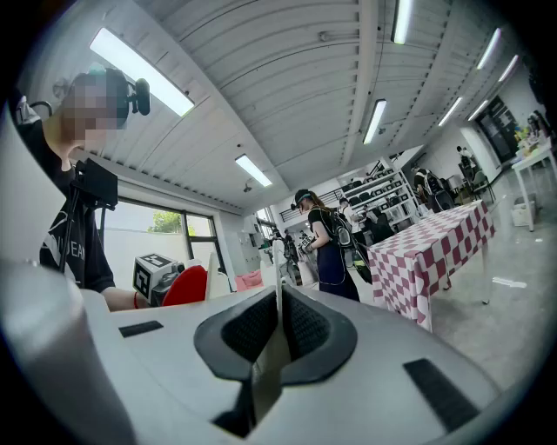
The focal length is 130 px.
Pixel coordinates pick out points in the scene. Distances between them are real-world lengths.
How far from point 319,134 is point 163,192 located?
3353 mm

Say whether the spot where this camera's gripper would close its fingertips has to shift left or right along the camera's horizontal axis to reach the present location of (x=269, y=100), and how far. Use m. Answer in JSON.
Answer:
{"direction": "left", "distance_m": 0.133}

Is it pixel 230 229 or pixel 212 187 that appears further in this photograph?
pixel 230 229

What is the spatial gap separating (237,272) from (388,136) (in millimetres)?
5833

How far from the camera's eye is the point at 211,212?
3.379m

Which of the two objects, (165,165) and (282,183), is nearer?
(165,165)

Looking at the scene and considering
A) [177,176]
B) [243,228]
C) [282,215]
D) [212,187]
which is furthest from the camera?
[282,215]

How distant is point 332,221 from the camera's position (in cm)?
119.9

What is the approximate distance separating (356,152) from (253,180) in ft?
10.371

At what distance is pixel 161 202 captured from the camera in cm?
209.7

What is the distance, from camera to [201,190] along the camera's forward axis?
111.13 inches

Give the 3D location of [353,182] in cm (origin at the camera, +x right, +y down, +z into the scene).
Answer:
(212.9, -108.1, 340.8)

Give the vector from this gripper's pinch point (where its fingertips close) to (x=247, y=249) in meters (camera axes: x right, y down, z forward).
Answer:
(-0.857, 0.720, 3.353)

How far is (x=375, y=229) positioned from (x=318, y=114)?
261.3 cm

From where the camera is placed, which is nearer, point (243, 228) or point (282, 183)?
point (282, 183)

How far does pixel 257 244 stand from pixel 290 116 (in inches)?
136.76

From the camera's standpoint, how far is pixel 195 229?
292.0 cm

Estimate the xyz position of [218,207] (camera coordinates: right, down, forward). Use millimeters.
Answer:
(-1729, -373, 3491)

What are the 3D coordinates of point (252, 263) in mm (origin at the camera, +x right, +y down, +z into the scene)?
(-720, 1170, 3412)

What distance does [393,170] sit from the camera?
3.143 m

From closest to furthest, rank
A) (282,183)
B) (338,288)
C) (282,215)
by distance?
(338,288) < (282,183) < (282,215)

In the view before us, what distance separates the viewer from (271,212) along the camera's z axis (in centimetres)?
558.8

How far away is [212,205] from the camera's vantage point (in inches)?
130.03

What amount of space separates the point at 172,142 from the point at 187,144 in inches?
8.91

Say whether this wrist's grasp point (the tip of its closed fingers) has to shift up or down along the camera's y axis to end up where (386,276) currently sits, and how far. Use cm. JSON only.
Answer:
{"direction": "down", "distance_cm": 34.6}

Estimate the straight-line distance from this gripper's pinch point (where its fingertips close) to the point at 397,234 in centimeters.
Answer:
133.4

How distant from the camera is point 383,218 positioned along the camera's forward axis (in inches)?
99.52
